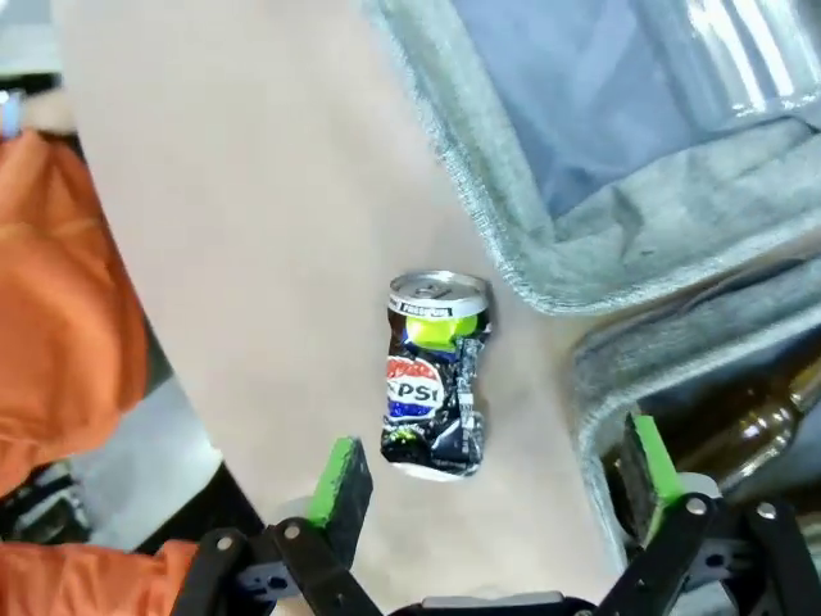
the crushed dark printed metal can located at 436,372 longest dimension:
5 in
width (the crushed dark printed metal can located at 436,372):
2 in
